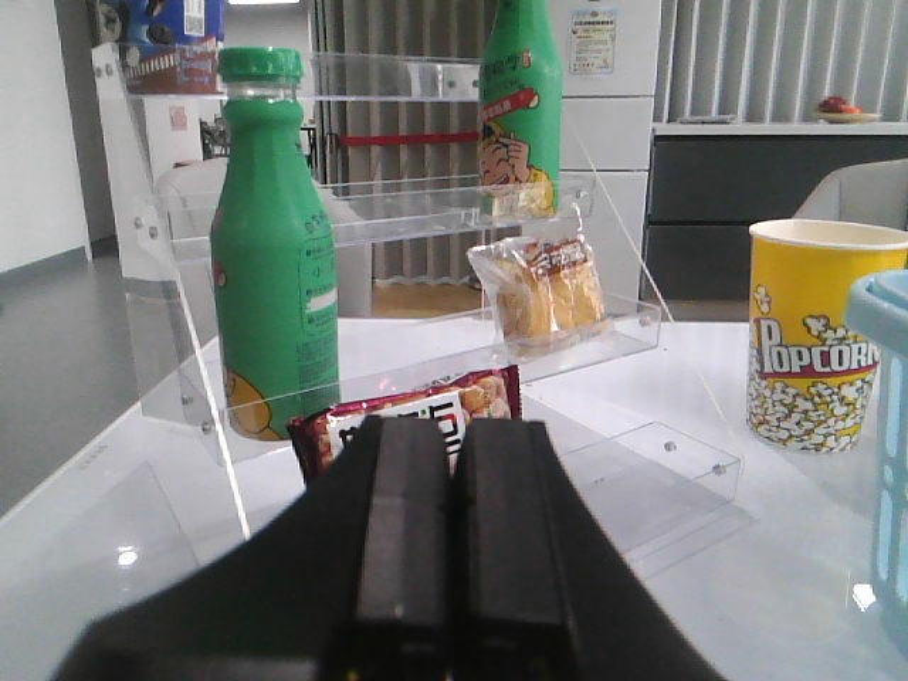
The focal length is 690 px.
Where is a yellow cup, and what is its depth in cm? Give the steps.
Pixel: (812, 369)
Endpoints: (815, 450), (829, 222)
Apparent span = sqrt((829 - 815)^2 + (450 - 222)^2) = 228 px
True span ≈ 19.5 cm
Distance = focal length * true span / apparent span = 690 * 19.5 / 228 = 59.0 cm
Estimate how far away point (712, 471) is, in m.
0.519
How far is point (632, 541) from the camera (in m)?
0.468
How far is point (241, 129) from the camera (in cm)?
35.5
